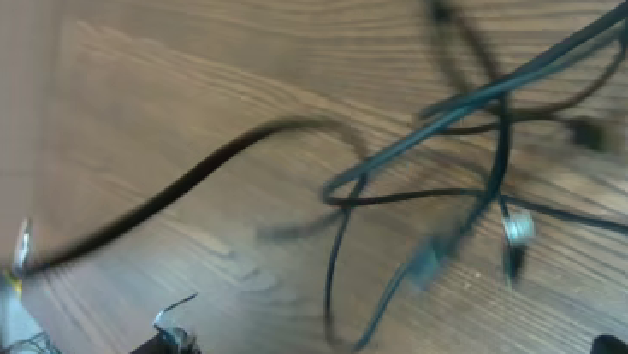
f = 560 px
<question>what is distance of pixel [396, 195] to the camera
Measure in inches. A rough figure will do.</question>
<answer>16 inches</answer>
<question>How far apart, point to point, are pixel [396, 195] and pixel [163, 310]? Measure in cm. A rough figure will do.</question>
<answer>33 centimetres</answer>
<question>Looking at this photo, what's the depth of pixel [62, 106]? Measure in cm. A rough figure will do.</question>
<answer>81 centimetres</answer>
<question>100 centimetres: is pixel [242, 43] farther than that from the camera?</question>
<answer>No</answer>
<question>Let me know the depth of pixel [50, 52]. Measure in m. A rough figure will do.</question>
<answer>0.84 metres</answer>
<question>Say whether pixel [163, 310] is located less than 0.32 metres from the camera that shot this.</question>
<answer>No</answer>
